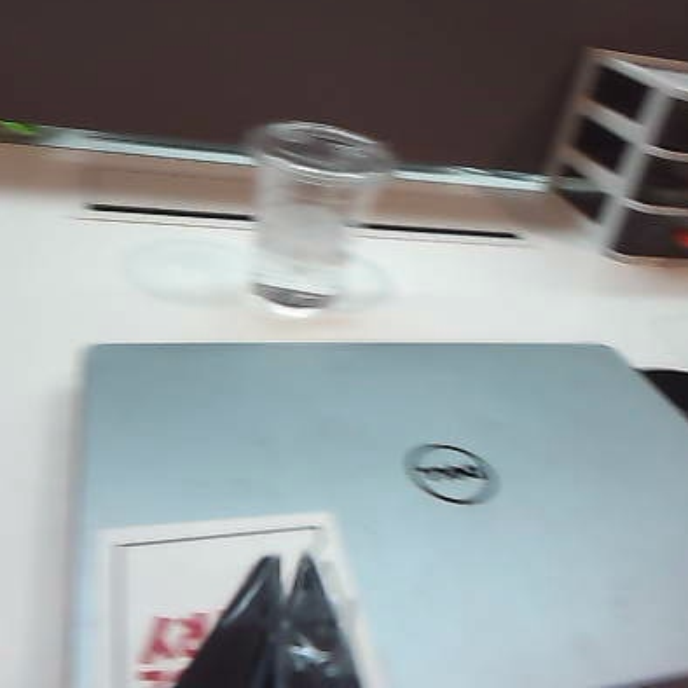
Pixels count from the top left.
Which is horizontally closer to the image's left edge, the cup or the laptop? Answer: the cup
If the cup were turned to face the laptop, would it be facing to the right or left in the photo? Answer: right
